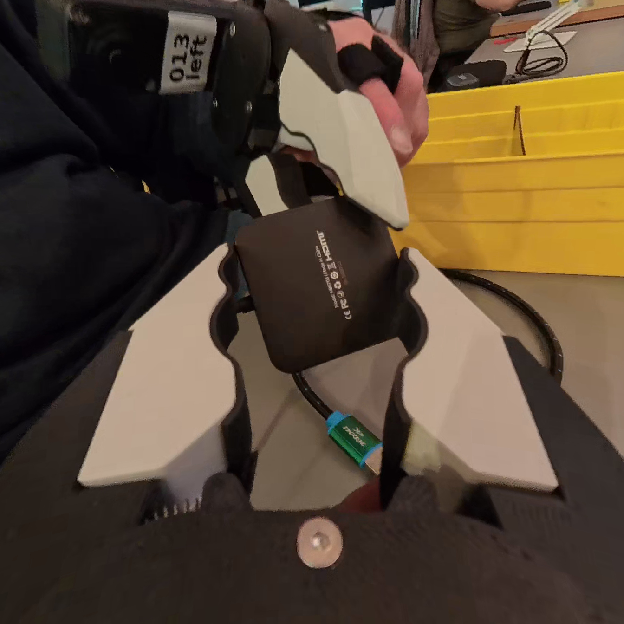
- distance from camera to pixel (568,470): 6.4 centimeters
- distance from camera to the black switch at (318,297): 14.5 centimeters
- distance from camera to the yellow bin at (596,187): 23.5 centimeters
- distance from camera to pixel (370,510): 19.2 centimeters
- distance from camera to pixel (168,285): 35.9 centimeters
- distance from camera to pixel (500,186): 25.4 centimeters
